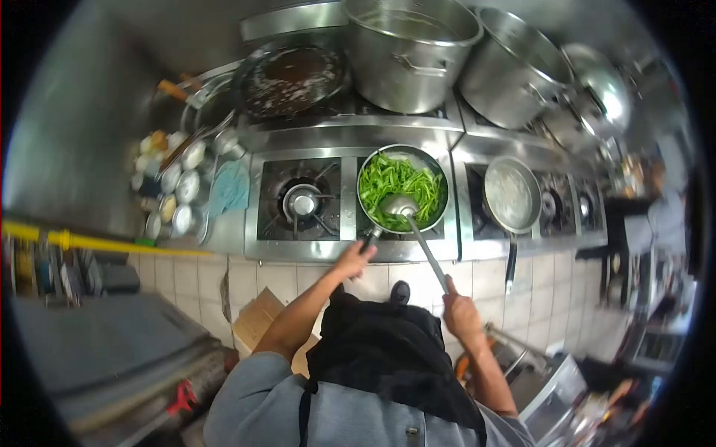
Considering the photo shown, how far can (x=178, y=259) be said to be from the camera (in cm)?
147.5

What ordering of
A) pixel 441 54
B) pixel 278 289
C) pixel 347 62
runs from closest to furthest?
pixel 441 54 < pixel 347 62 < pixel 278 289

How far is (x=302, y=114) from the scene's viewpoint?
0.660m

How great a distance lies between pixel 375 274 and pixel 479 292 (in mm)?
773

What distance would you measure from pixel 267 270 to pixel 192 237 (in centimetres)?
71.3

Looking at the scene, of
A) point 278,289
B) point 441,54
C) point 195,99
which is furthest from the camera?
point 278,289

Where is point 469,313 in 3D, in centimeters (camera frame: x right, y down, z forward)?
(24.4, 19.3, 41.2)

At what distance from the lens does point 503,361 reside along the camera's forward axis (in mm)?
995

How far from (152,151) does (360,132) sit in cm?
86.8

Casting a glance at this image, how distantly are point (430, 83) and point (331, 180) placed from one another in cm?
46.4

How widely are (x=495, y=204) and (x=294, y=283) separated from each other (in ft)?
4.216

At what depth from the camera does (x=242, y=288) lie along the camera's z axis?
1461 mm

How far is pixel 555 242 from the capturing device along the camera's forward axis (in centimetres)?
77.1

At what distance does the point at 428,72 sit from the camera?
42.0cm

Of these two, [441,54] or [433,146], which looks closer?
[441,54]

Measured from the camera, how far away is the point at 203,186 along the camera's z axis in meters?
0.751

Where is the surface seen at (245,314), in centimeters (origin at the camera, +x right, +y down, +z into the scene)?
(-76.8, 65.7, 141.5)

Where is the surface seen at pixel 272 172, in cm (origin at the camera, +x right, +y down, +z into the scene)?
(-29.9, -18.4, 79.6)

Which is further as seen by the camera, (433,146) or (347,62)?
(433,146)

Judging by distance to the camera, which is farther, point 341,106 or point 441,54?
point 341,106

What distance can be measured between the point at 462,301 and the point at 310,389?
0.361 metres

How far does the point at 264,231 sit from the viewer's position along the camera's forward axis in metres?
0.755

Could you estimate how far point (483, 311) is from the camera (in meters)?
1.371
